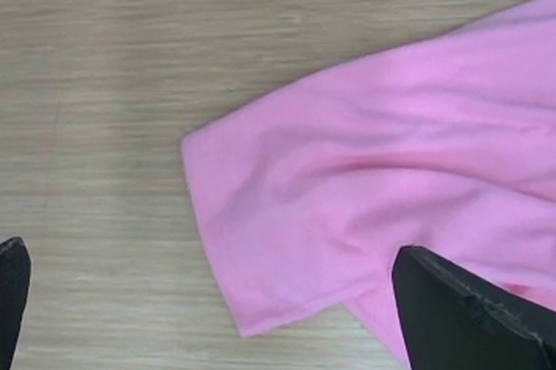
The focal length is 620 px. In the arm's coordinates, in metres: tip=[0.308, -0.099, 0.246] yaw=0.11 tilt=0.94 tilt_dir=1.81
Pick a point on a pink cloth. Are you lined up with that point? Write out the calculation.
Pink cloth: at (544, 143)
Spot straight below the gripper: (286, 231)
Offset right in the image ≈ 0.149 m
Offset up in the image ≈ 0.051 m
Image right, in the arm's axes = (cos(yaw), sin(yaw)) = (cos(0.11), sin(0.11)) = (0.994, 0.110)
Image up, in the arm's axes = (-sin(yaw), cos(yaw)) = (-0.110, 0.994)
Move = offset right × image right + offset up × image up = 0.149 × (0.994, 0.110) + 0.051 × (-0.110, 0.994) = (0.142, 0.067) m
New position = tip + move = (0.308, -0.099) + (0.142, 0.067) = (0.450, -0.032) m
Length of the move = √(0.142² + 0.067²) = 0.157 m
Lined up (within 0.02 m)? 0.157 ≥ 0.02, so no
